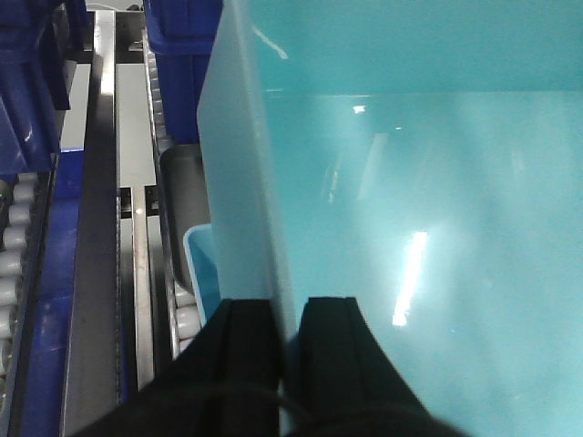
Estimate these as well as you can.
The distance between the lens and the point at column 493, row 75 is 25.3 cm.
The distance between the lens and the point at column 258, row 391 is 8.2 cm.
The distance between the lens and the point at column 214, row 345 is 9.2 cm.
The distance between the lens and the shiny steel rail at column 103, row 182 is 54.5 cm.
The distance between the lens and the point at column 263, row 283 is 12.4 cm.
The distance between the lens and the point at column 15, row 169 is 54.9 cm.
